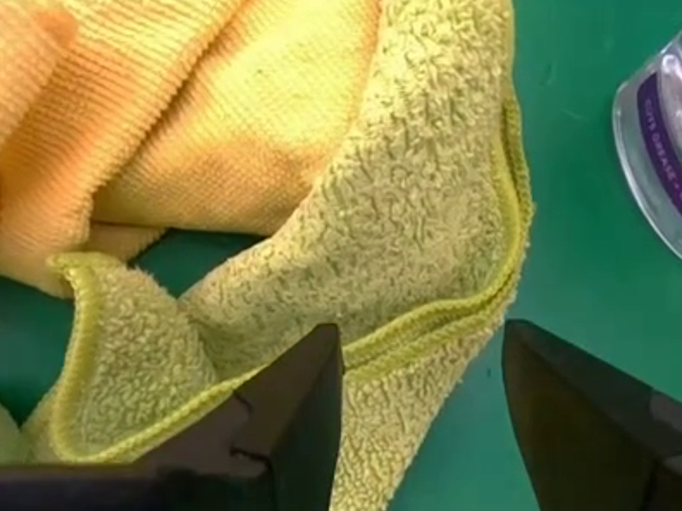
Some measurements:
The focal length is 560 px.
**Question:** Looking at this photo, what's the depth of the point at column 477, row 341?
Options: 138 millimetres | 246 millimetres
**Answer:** 138 millimetres

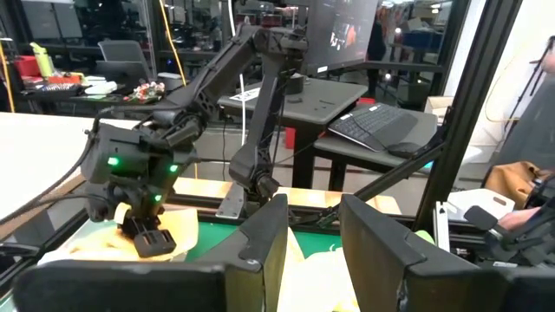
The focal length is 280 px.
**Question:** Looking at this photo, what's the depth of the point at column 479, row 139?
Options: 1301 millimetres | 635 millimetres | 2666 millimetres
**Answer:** 2666 millimetres

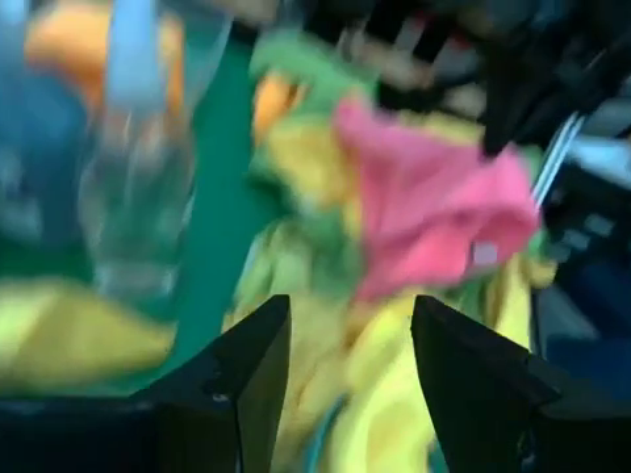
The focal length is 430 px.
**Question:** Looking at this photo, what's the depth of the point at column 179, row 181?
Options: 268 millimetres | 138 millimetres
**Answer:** 268 millimetres

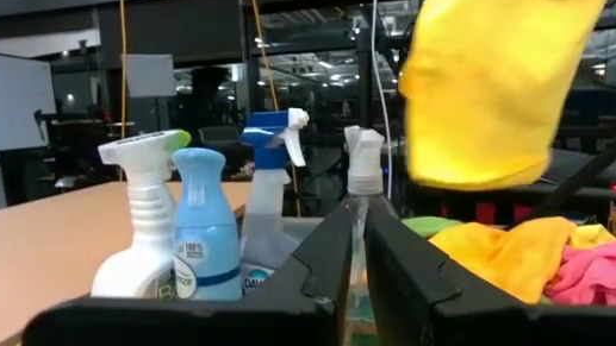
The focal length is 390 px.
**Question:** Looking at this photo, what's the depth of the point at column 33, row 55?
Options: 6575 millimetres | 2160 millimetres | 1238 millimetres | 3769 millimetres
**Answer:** 3769 millimetres

